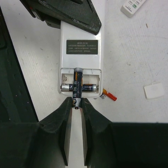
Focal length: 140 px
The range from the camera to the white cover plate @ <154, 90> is 35.1 cm.
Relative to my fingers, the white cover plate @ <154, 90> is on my right.
